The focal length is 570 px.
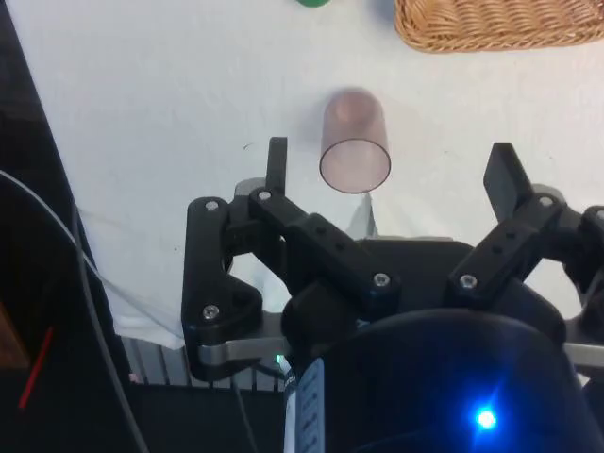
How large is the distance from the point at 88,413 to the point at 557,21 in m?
0.942

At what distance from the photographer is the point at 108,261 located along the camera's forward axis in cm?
82.1

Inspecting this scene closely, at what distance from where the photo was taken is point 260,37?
561mm

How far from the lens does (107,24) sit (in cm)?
55.8

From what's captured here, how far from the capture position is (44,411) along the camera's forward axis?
3.342ft

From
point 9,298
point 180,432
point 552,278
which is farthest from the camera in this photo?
point 9,298

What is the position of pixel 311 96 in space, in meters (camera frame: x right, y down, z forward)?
(0.009, -0.147, 0.606)

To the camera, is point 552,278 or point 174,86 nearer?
point 174,86

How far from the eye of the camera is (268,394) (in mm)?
1076

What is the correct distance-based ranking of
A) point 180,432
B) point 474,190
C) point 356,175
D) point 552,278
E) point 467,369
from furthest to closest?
point 180,432 → point 552,278 → point 474,190 → point 356,175 → point 467,369

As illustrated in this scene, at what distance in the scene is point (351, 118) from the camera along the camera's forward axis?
57.9cm

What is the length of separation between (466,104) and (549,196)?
46.3cm

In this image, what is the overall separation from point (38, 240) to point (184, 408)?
478mm

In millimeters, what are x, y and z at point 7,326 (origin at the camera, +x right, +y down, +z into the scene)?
(-514, 155, 1003)

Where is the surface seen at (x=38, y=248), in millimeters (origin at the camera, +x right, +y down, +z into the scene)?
(-549, 25, 1197)

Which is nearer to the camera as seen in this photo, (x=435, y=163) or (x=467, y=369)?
(x=467, y=369)

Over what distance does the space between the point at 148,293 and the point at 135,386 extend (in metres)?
0.285

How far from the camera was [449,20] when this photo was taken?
1.652ft

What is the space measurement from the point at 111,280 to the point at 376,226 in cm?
40.2

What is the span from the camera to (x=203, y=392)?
1.078 meters

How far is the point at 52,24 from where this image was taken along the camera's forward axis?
0.561m

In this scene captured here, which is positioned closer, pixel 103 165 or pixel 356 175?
pixel 356 175

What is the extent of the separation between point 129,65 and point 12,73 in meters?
0.803
